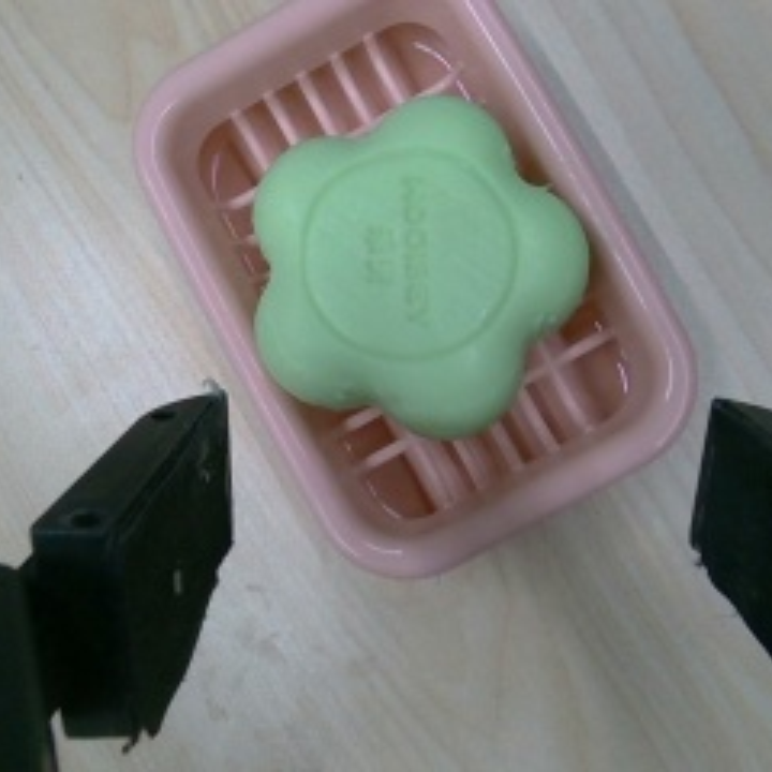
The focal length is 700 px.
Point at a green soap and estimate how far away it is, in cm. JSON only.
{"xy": [416, 262], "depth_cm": 12.5}
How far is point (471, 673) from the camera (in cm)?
17.4
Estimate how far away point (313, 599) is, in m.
0.178
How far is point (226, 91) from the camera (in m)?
0.153
